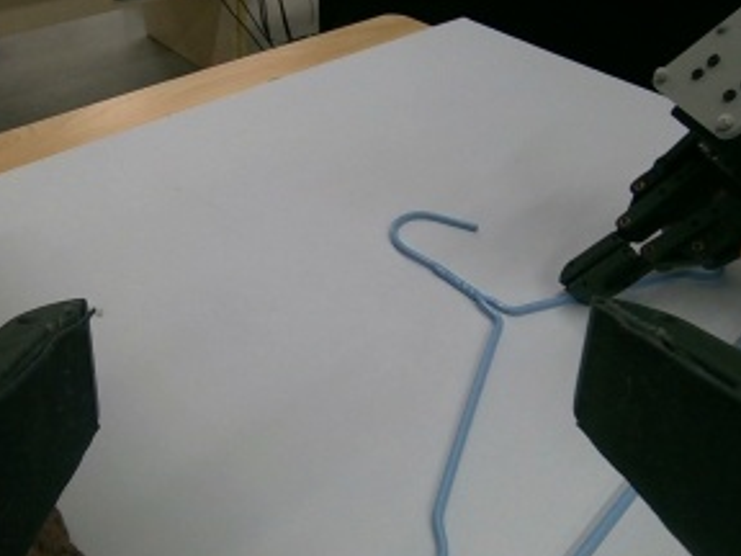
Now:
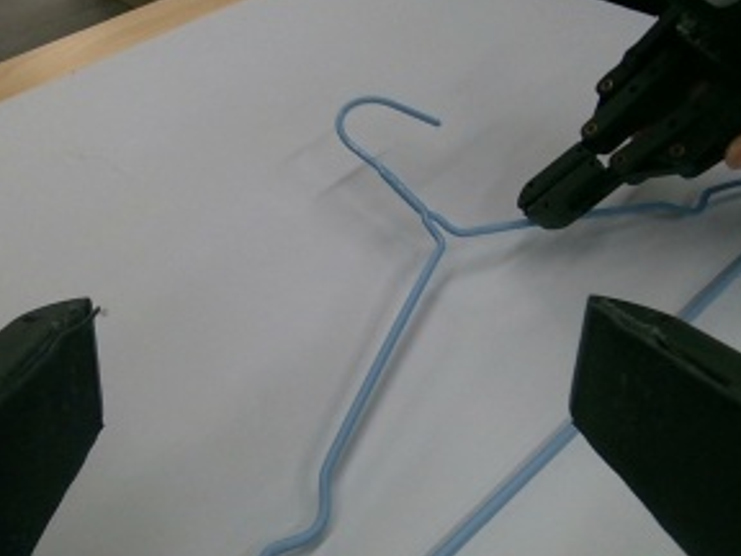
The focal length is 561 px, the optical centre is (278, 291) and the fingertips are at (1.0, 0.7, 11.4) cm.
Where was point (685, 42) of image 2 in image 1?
[706, 157]
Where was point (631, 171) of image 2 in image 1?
[659, 260]
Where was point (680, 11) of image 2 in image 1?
[699, 135]
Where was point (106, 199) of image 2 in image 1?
[203, 230]
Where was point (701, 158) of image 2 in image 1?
[718, 254]
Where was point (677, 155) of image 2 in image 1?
[698, 250]
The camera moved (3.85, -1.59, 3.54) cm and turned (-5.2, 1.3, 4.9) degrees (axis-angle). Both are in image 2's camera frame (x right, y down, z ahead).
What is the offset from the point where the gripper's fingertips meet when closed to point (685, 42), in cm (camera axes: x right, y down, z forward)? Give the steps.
Match in image 1: (706, 157)
Lens distortion: too large to triangulate
Estimated depth ≈ 24.4 cm
Right of the camera ≈ 17.9 cm
Down from the camera ≈ -11.0 cm
Offset = (right, down, depth) - fingertips = (17.9, -11.0, 24.4) - (1.0, 0.7, 11.4) = (16.9, -11.7, 13.0) cm
If I closed now, would that point be between the fingertips? no
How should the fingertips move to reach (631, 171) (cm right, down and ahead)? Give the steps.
Match in image 1: (659, 260)
Lens distortion: small
With the camera's turn undone = (659, 260) rotated by (5.2, -1.3, -4.9) degrees = (639, 177)
Disparity in x = 639 - 631 = 8 px, too small to triangulate
Estimated depth ≈ 25.4 cm
Right of the camera ≈ 16.2 cm
Down from the camera ≈ -5.5 cm
Offset = (right, down, depth) - fingertips = (16.2, -5.5, 25.4) - (1.0, 0.7, 11.4) = (15.2, -6.2, 14.0) cm
If I closed now, would that point be between the fingertips? no
